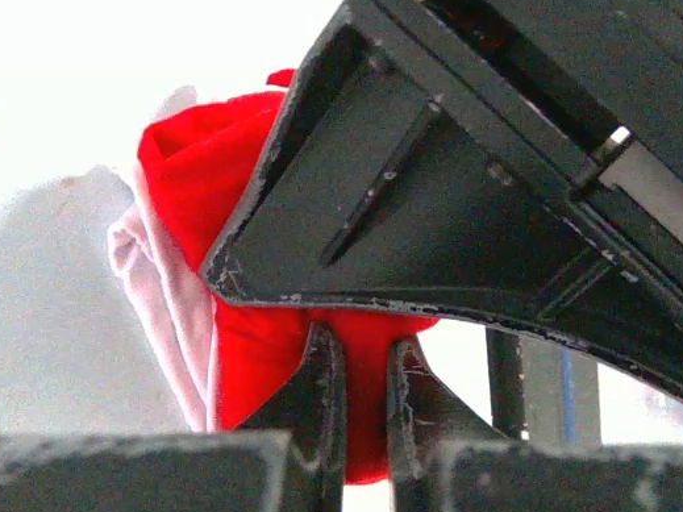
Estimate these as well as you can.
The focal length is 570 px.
**Looking at this photo, what's the depth of the spot at pixel (173, 304) in mm?**
142

**So is the spot at pixel (606, 304) further from the camera than 70 millimeters, would you say? True or false?**
True.

**What's the camera's distance to the spot at pixel (232, 174) in mm?**
126

**The spot at pixel (430, 300) is how far from the camera in mm?**
112

**Between the spot at pixel (117, 182) and the spot at pixel (642, 104), what's closest to the camera?**
spot at pixel (642, 104)

